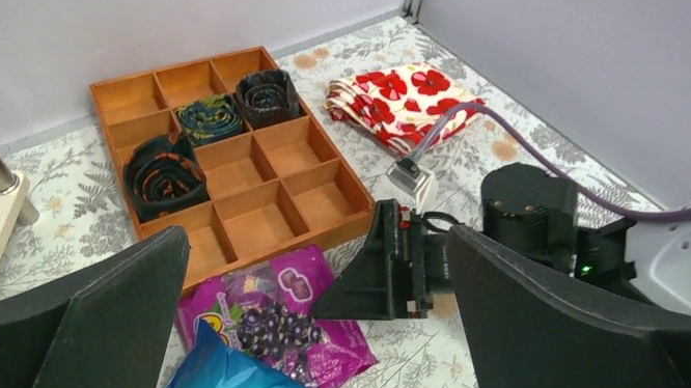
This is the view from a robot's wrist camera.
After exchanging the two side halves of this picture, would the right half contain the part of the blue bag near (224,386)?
yes

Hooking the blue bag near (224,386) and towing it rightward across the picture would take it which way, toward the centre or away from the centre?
toward the centre

